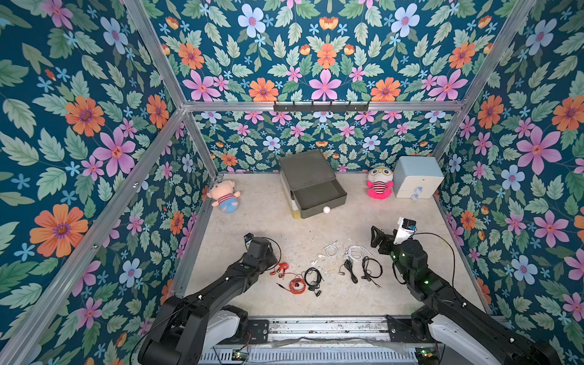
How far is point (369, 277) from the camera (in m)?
0.869
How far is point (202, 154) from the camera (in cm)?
113.3
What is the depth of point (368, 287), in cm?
85.0
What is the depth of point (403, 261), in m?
0.634
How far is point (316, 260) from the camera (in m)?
0.909
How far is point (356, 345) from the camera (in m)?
0.731
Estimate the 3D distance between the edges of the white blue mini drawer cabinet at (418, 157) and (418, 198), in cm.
20.0
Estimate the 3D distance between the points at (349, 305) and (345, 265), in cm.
14.6
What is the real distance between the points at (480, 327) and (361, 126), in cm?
84.1
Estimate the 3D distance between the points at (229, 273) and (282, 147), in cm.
71.0
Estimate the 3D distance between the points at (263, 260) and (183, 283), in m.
0.377
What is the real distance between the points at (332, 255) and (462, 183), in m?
0.662
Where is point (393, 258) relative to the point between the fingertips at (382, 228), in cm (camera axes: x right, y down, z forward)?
-0.6, 7.5, -12.1
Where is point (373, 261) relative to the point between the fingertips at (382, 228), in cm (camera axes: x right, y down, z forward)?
-1.0, 14.5, 8.3
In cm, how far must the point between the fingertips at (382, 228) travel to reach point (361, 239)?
17.3
